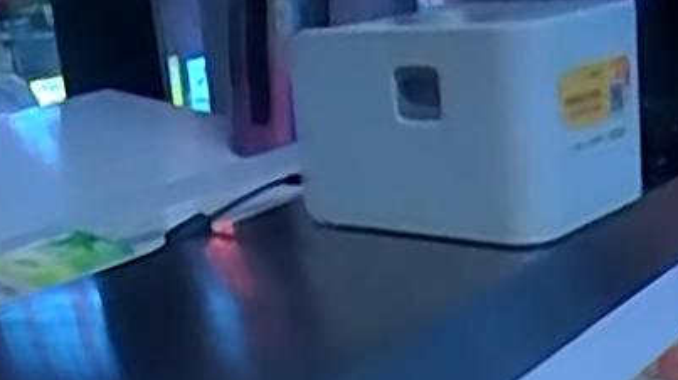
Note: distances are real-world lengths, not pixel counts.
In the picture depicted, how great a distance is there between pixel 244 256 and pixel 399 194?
113 millimetres

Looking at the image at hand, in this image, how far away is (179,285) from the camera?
60.6 cm

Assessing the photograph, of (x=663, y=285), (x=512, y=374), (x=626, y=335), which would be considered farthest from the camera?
(x=663, y=285)

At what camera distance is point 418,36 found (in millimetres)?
560

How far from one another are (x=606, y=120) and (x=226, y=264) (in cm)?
21.0

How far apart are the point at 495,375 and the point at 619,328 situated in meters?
0.098

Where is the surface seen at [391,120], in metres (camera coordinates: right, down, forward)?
(0.025, -0.033, 0.566)

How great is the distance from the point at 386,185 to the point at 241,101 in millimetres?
405

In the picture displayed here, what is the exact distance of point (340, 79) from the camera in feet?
1.900

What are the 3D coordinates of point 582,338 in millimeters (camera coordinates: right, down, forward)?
(107, 65, 512)

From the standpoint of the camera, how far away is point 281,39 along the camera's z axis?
951 millimetres

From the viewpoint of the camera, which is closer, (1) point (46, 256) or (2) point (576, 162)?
(2) point (576, 162)

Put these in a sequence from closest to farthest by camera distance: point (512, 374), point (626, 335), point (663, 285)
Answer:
point (512, 374)
point (626, 335)
point (663, 285)

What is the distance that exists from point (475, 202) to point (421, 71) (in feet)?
0.214

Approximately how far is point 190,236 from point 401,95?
147 mm

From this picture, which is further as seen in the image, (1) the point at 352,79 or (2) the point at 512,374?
(1) the point at 352,79

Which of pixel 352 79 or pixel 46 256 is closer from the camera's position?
pixel 352 79

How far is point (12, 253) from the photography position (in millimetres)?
631

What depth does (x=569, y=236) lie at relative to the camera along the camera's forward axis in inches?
21.80

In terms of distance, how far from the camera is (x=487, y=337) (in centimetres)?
46.8

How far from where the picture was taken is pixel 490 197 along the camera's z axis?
21.32 inches

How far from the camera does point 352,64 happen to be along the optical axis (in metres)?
0.573

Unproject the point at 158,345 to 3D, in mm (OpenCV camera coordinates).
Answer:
(-93, 80, 604)
